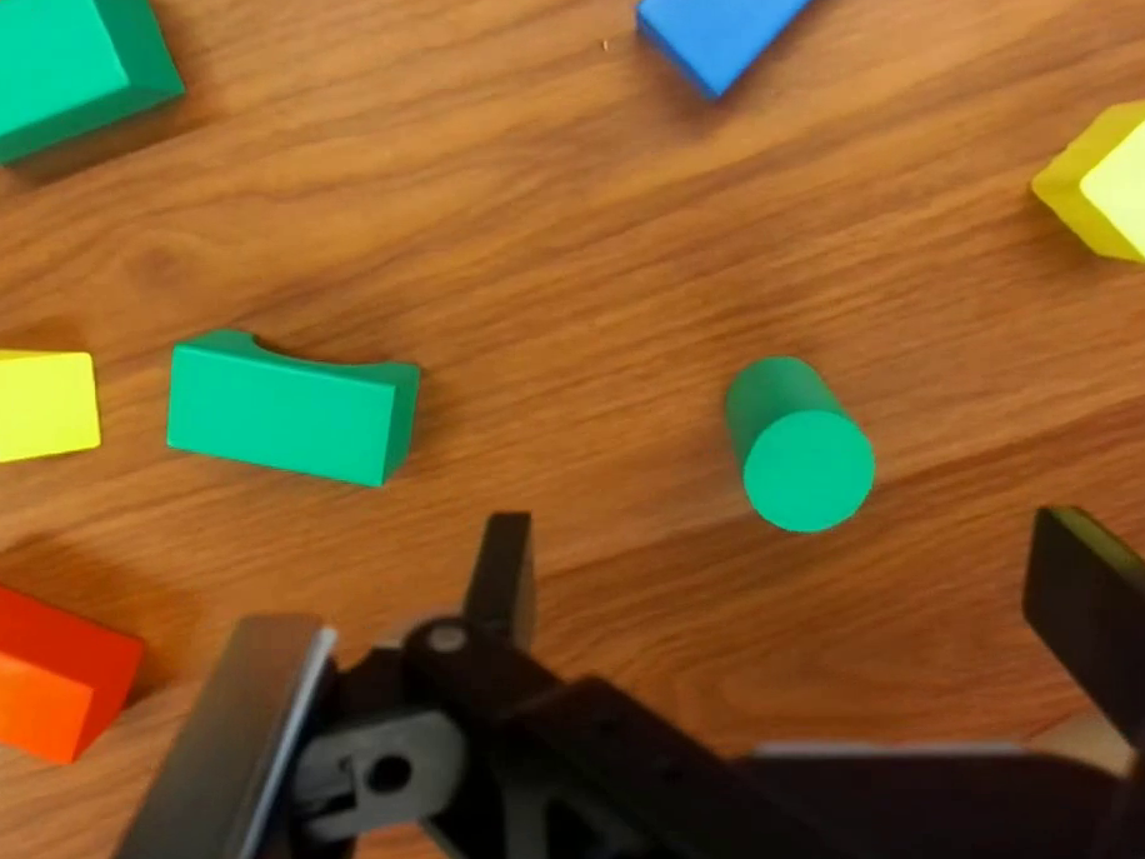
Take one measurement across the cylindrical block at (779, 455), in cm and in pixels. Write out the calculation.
Physical size: about 2.8 cm
Edge pixels: (743, 484), (841, 408)
Apparent size = sqrt((841 - 743)^2 + (484 - 408)^2) = 124 px
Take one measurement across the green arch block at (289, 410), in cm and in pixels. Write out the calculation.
Physical size: about 3.1 cm
Edge pixels: (278, 468), (299, 359)
Apparent size = sqrt((299 - 278)^2 + (468 - 359)^2) = 111 px
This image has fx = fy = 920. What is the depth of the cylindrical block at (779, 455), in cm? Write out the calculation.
Depth = focal length * physical size / apparent size = 920 * 2.8 / 124 = 20.8 cm
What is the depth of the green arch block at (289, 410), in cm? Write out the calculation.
Depth = focal length * physical size / apparent size = 920 * 3.1 / 111 = 25.7 cm
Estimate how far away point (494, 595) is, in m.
0.125
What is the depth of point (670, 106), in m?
0.249
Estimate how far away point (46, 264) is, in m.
0.265
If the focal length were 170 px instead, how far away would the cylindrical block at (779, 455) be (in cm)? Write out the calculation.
Depth = focal length * physical size / apparent size = 170 * 2.8 / 124 = 3.8 cm
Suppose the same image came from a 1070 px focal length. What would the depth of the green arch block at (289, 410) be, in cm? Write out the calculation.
Depth = focal length * physical size / apparent size = 1070 * 3.1 / 111 = 29.9 cm
